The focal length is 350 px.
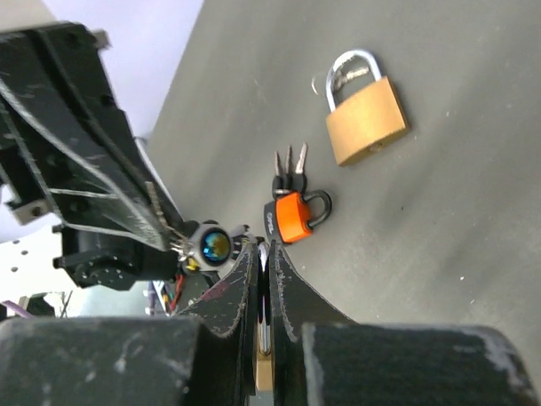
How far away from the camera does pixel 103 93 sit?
7.17 inches

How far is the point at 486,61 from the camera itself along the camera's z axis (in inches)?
9.33

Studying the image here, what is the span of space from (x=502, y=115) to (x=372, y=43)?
133mm

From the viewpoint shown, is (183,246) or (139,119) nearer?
(183,246)

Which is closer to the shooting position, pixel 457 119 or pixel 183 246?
pixel 183 246

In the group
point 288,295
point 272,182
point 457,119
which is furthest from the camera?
point 272,182

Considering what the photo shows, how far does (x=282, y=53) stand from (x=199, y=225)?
281 millimetres

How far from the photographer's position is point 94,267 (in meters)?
0.387

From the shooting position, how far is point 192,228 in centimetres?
18.3

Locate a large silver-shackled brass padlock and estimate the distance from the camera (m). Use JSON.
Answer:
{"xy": [366, 120], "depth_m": 0.284}

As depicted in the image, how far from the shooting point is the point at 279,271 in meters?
0.109

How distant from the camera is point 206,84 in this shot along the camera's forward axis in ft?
1.702

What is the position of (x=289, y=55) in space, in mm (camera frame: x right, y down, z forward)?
(21, -166, 390)

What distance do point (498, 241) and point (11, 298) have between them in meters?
0.471

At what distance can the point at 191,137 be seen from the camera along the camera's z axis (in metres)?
0.531

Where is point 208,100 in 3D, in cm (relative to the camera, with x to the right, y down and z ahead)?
(-9.1, -14.9, 50.8)

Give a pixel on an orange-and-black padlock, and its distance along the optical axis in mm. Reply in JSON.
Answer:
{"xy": [293, 215], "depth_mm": 327}

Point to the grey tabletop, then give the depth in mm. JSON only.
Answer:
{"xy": [480, 253], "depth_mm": 226}

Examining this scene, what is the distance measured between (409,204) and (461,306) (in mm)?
80

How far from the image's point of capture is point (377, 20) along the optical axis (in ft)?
1.009
